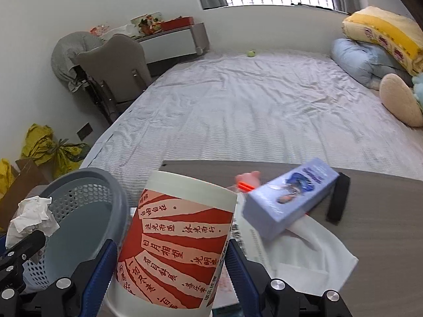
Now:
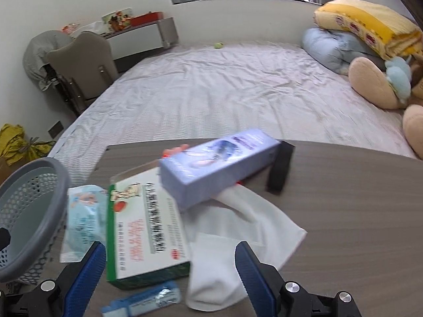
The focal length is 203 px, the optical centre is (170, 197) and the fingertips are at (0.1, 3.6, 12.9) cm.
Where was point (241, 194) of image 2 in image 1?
[308, 225]
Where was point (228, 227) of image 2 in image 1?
[298, 256]
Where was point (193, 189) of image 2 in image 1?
[279, 223]
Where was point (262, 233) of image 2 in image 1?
[326, 261]
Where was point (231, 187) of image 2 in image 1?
[301, 217]
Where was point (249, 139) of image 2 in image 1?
[315, 171]
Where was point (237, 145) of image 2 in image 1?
[308, 178]
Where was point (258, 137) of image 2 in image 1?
[322, 169]
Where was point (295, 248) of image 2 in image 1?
[349, 274]
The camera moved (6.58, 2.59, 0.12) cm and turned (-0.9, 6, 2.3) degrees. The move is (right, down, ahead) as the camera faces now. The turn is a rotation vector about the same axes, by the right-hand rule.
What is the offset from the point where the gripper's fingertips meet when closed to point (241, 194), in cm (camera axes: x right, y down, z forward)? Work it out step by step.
Match in image 1: (308, 225)
Lens distortion: too large to triangulate
Depth ~ 21.3 cm
Right of the camera ~ 7.8 cm
Down from the camera ~ -0.3 cm
Offset = (right, down, depth) - fingertips = (7.8, -0.3, 21.3) - (0.1, 3.6, 12.9) = (7.7, -3.9, 8.4) cm
Would the fingertips close on that exact spot? no
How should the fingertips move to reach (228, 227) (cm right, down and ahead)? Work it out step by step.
Match in image 1: (298, 256)
Lens distortion: too large to triangulate
Depth ~ 19.9 cm
Right of the camera ~ 5.9 cm
Down from the camera ~ 3.1 cm
Offset = (right, down, depth) - fingertips = (5.9, 3.1, 19.9) - (0.1, 3.6, 12.9) = (5.8, -0.5, 7.0) cm
Would the fingertips close on that exact spot? no
